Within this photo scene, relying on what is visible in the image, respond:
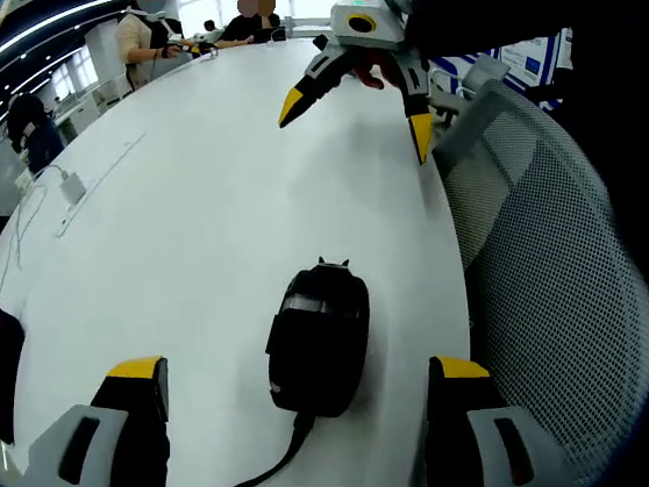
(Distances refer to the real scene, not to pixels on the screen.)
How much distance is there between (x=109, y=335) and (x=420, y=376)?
11.25 inches

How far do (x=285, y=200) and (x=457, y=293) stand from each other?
0.661 ft

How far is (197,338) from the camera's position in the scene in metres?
0.17

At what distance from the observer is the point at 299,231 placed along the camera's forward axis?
0.24m

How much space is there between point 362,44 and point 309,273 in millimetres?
236

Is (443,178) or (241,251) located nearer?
(241,251)

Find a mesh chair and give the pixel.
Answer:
[557, 255]

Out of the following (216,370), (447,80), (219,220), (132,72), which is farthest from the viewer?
(447,80)

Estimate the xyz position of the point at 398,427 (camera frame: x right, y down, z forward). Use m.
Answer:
(0.056, 0.131, 0.136)

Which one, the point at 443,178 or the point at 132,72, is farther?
the point at 132,72

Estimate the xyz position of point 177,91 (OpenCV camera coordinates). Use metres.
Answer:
(-0.493, -0.531, 0.617)

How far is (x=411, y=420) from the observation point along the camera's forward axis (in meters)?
0.14

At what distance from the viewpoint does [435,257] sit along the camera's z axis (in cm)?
22.5

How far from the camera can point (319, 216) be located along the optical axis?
0.25 meters

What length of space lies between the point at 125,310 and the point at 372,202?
0.945 ft

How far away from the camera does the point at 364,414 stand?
0.470 ft

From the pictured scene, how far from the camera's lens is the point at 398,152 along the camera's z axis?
1.084 ft

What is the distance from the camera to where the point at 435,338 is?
0.582 feet
